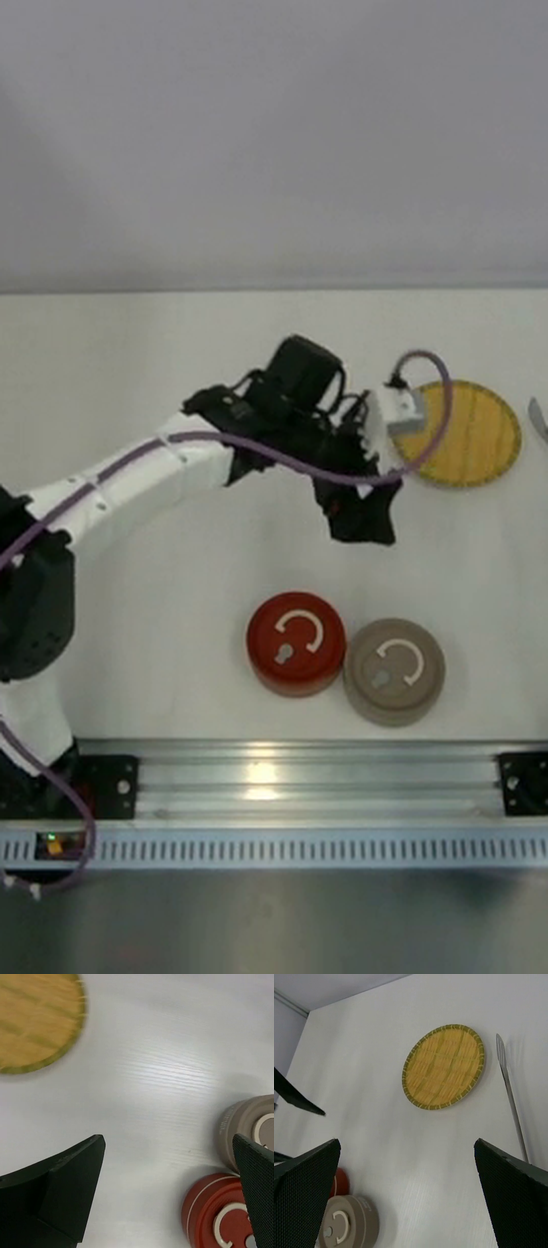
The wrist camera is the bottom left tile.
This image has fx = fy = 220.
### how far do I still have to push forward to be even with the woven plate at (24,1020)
17.5 cm.

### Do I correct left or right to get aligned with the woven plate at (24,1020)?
Left.

